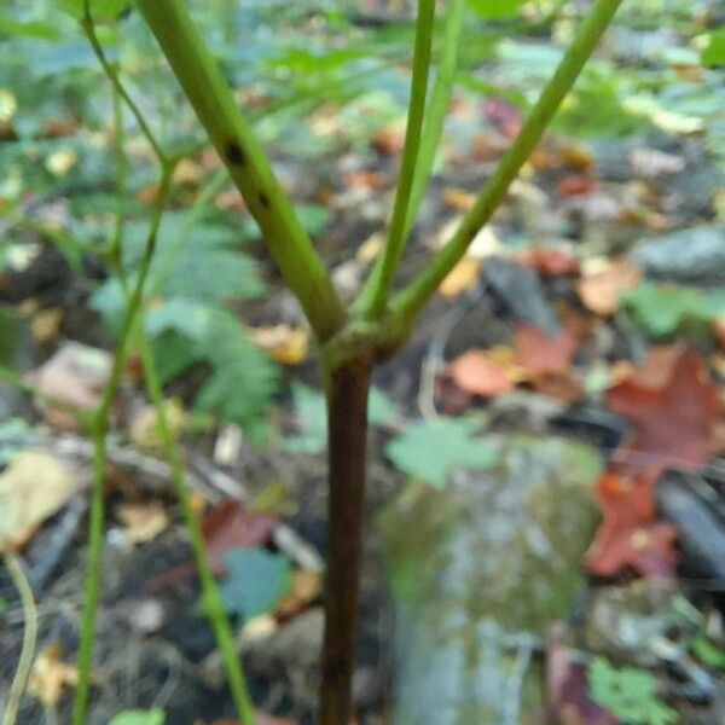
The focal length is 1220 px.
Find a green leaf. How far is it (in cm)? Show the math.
Pixel: (319, 418)
Edges: (284, 439), (393, 404)
Apparent span = √((393 - 284)² + (439 - 404)²) = 114 px
Real span ≈ 8.5 cm
Depth = focal length · real span / apparent span = 1220 · 8.5 / 114 = 91.0 cm
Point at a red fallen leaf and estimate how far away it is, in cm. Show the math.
Pixel: (668, 410)
Edges: (666, 465), (671, 348)
Apparent span = √((671 - 666)² + (465 - 348)²) = 117 px
Real span ≈ 8.4 cm
Depth = focal length · real span / apparent span = 1220 · 8.4 / 117 = 87.6 cm
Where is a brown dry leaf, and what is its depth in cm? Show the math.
Pixel: (73, 380)
Edges: (46, 417), (97, 348)
Apparent span = √((97 - 46)² + (417 - 348)²) = 86 px
Real span ≈ 6.8 cm
Depth = focal length · real span / apparent span = 1220 · 6.8 / 86 = 96.5 cm
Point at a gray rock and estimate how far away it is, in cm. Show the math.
Pixel: (486, 579)
Edges: (425, 724), (544, 439)
Apparent span = √((544 - 425)² + (724 - 439)²) = 309 px
Real span ≈ 19.8 cm
Depth = focal length · real span / apparent span = 1220 · 19.8 / 309 = 78.2 cm
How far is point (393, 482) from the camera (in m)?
0.879
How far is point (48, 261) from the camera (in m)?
1.118
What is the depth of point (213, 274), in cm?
99.7
